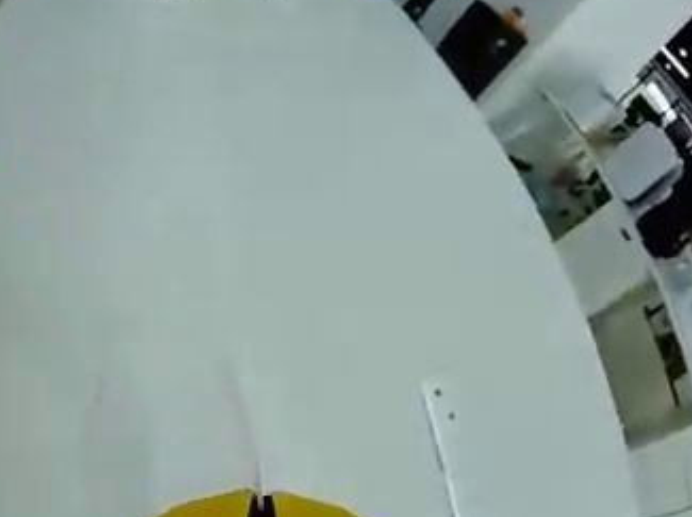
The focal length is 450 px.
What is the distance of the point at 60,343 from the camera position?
1.034 ft

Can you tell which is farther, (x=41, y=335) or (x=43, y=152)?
(x=43, y=152)

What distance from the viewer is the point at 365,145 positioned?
2.433ft

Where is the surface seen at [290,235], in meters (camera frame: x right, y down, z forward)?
(-0.066, -0.028, 0.534)

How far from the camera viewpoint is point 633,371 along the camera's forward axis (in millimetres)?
2950

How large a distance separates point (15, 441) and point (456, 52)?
2.801 metres

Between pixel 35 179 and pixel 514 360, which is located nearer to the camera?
pixel 35 179

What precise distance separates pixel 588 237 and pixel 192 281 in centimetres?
223.5

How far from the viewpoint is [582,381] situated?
30.72 inches

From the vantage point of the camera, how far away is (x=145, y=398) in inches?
13.25

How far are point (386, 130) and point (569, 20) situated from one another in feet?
6.911

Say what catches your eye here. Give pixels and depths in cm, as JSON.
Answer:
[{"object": "white bench", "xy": [213, 220], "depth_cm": 48.0}]

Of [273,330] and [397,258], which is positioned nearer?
[273,330]

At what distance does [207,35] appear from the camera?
0.689 meters

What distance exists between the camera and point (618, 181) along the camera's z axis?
80.98 inches

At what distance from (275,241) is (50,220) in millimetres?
253

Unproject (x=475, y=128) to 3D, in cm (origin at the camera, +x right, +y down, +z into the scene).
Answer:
(35.2, -33.9, 112.2)

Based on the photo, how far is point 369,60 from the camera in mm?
985
